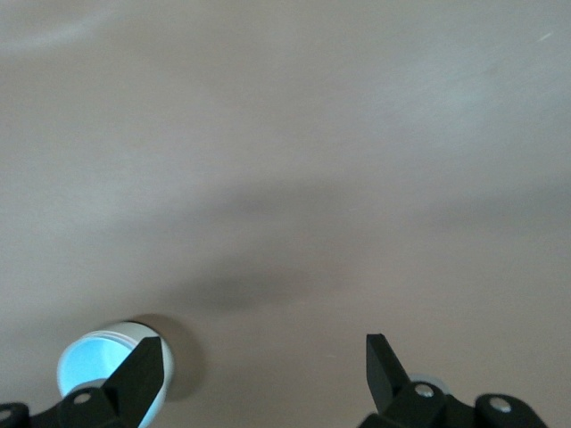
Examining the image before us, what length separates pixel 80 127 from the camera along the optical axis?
0.404 m

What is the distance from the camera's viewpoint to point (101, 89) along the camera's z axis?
392mm

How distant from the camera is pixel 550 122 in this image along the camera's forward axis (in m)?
0.326

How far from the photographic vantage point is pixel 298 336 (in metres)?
0.406

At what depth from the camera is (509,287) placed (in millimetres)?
358

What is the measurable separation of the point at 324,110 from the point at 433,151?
0.387 feet

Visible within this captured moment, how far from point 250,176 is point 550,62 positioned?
309 mm

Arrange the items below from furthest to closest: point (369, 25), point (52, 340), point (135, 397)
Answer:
point (52, 340), point (369, 25), point (135, 397)

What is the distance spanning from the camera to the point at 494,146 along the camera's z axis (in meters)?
0.337

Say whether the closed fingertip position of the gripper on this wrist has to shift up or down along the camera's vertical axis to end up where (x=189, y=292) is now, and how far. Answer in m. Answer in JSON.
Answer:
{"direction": "down", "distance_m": 0.034}

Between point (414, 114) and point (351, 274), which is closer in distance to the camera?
point (414, 114)

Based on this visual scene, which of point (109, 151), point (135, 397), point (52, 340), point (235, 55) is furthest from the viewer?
point (52, 340)

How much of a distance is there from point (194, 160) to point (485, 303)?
1.157ft

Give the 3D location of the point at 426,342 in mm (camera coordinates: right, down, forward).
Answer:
(155, 142, 382)

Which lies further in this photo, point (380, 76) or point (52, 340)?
point (52, 340)

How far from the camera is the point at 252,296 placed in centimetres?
40.6

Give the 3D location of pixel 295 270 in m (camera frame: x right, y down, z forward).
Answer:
(0.009, 0.063, 0.392)

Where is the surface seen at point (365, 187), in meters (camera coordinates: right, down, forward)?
(0.082, -0.029, 0.364)

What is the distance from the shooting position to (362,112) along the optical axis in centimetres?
35.2

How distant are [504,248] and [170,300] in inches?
14.98

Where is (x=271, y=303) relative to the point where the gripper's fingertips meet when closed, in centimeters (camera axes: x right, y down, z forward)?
(-0.8, 4.3, 24.0)

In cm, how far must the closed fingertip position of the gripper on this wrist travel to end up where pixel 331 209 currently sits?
22.8

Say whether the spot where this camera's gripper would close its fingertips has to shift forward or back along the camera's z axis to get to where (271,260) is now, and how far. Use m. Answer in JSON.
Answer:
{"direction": "forward", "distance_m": 0.231}

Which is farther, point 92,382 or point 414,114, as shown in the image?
point 92,382

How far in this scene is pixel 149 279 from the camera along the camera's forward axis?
1.390 feet

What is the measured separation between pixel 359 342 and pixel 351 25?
1.115ft

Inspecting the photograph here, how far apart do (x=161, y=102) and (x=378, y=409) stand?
36.9cm
